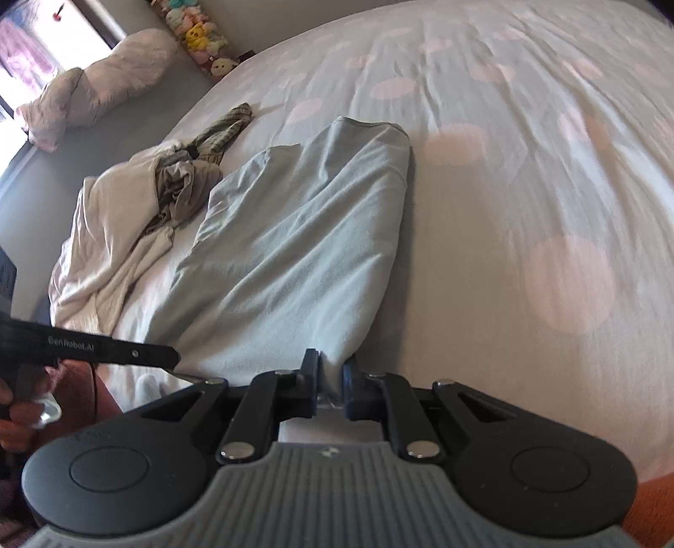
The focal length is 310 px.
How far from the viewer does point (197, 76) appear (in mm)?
1720

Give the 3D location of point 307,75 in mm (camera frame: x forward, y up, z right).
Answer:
(555, 436, -52)

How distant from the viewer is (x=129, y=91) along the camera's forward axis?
122.1 cm

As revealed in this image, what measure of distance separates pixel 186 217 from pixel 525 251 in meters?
0.419

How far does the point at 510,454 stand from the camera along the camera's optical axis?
0.163ft

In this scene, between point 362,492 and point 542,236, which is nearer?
point 362,492

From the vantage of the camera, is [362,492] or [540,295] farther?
[540,295]

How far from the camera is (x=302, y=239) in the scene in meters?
0.211

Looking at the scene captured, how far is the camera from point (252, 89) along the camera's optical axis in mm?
673

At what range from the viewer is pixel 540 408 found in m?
0.141

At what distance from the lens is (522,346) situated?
0.164 metres

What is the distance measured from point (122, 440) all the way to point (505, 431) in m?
0.084

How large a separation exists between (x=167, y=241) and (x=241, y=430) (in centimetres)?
40.9

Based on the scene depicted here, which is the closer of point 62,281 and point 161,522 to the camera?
point 161,522

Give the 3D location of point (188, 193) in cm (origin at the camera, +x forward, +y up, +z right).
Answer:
(39.8, 12.7, -20.2)

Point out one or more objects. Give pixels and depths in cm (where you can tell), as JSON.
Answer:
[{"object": "bedsheet", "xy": [527, 190], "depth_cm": 21.3}, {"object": "pillow", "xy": [93, 84]}]

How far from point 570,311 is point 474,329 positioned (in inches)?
2.66

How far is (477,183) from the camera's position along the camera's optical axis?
0.240m
